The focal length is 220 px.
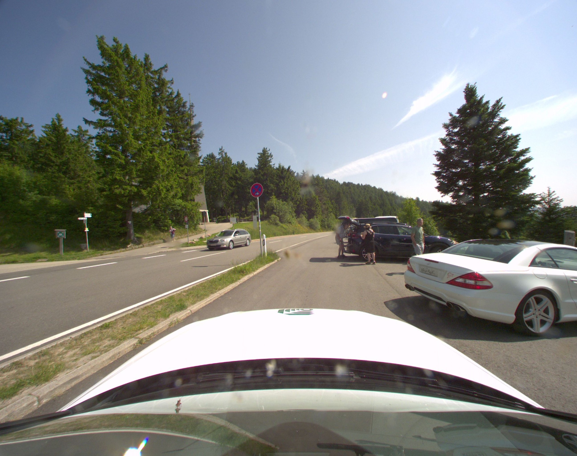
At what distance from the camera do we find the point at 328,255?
10990 millimetres

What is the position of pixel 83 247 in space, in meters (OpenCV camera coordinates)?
(-17.17, 1.67, 17.75)

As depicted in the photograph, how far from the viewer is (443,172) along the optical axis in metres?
17.1

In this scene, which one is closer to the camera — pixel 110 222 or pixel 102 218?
pixel 110 222

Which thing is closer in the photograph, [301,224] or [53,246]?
[53,246]

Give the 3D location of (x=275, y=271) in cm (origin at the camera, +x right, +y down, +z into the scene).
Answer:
(-60, 151, 744)

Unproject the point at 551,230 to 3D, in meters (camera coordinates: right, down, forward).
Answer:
(23.27, 0.30, 19.40)

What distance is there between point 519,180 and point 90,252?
30681 mm

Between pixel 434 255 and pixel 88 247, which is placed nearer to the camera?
pixel 434 255

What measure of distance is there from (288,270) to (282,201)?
46.8 metres

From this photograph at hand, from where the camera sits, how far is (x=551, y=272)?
3.22 meters

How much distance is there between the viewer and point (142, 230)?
2310 cm

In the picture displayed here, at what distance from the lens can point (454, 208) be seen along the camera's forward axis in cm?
1563

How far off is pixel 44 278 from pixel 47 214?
62.6ft

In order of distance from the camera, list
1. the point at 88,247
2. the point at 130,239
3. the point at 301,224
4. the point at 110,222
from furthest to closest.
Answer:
1. the point at 301,224
2. the point at 130,239
3. the point at 110,222
4. the point at 88,247

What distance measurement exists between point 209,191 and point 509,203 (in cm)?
6558

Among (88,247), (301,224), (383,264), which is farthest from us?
(301,224)

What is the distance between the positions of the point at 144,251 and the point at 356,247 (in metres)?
18.3

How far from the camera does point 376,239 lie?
28.9 ft

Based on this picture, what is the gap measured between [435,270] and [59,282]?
9.86m

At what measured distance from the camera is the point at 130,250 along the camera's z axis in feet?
64.2

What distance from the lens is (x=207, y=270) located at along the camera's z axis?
25.3ft

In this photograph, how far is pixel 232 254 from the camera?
1236 cm
